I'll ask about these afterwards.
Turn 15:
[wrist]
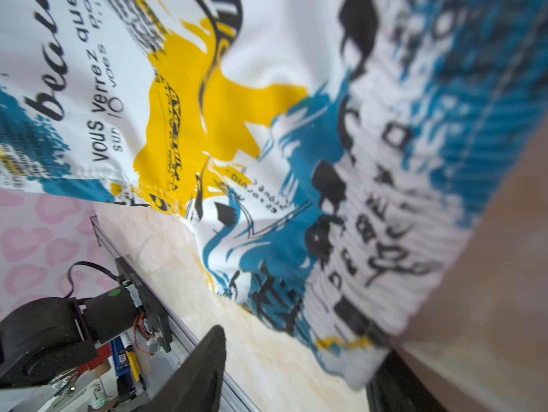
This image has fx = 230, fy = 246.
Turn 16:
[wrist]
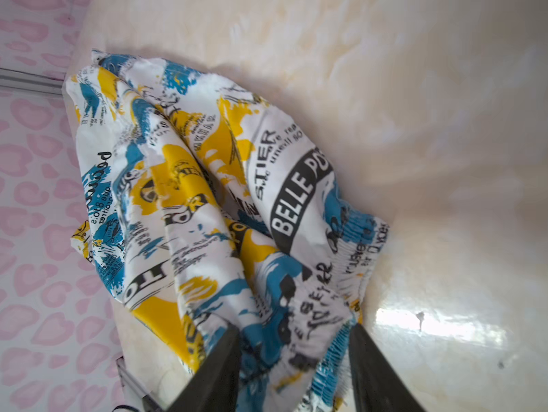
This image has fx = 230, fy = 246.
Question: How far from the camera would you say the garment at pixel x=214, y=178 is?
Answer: About 19.2 centimetres.

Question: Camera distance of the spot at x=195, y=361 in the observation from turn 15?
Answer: 7.6 centimetres from the camera.

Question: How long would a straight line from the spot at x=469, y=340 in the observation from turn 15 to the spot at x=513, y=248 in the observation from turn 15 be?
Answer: I get 3.1 centimetres.

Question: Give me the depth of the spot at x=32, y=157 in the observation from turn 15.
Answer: I'd estimate 17.8 centimetres.

